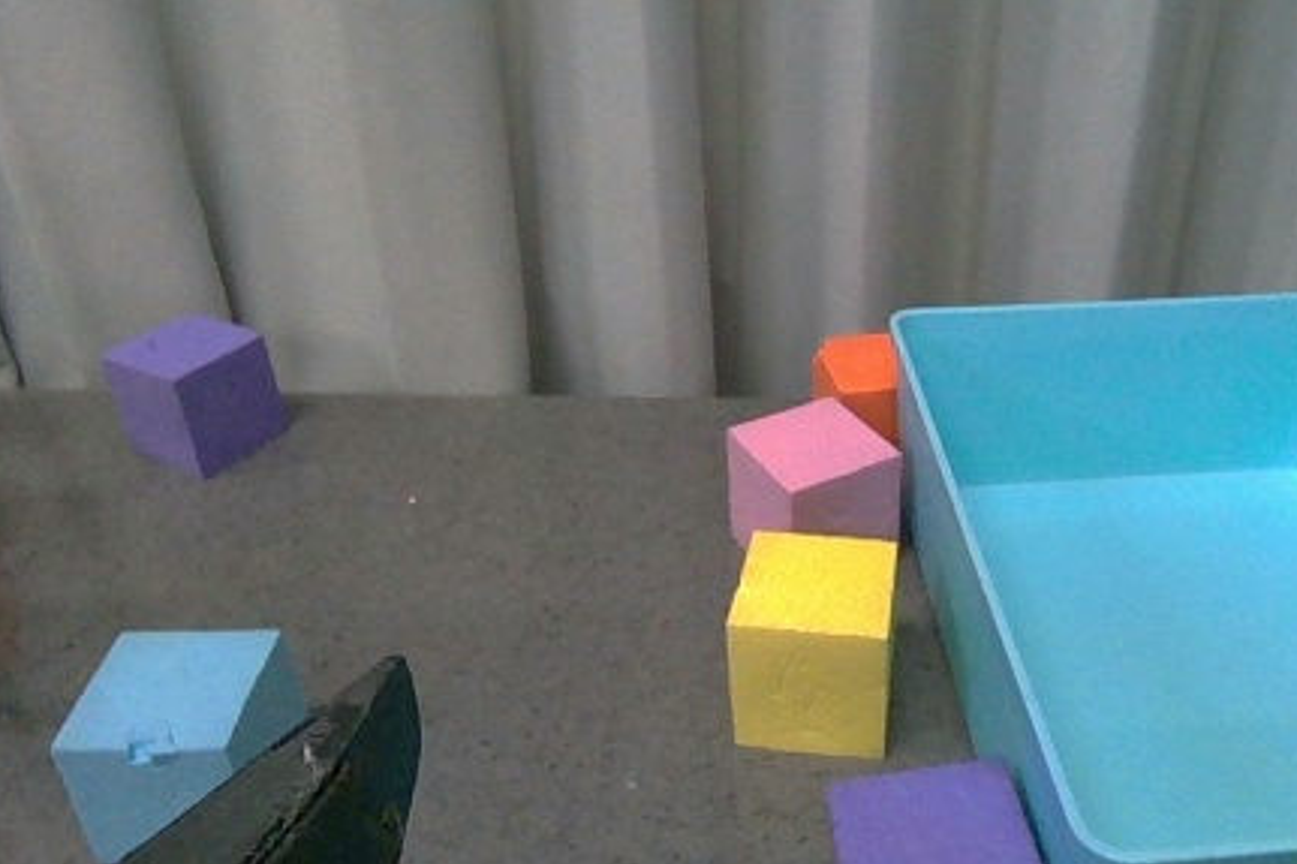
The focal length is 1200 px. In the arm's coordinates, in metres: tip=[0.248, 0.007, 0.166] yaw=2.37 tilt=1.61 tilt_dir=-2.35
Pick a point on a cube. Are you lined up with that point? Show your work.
Cube: pixel (179, 708)
Spot straight below the gripper: below the picture
Offset right in the picture ~ -0.221 m
Offset up in the picture ~ 0.234 m
Picture right, in the arm's axes = (cos(yaw), sin(yaw)) = (cos(2.37), sin(2.37)) = (-0.717, 0.697)
Picture up, in the arm's axes = (-sin(yaw), cos(yaw)) = (-0.697, -0.717)
Move = offset right * picture right + offset up * picture up = -0.221 * (-0.717, 0.697) + 0.234 * (-0.697, -0.717) = (-0.005, -0.322) m
Goal = tip + move = (0.248, 0.007) + (-0.005, -0.322) = (0.243, -0.315) m
Distance to move = sqrt((-0.005)**2 + (-0.322)**2) = 0.322 m
Lined up (within 0.02 m)? 0.322 >= 0.02, so no
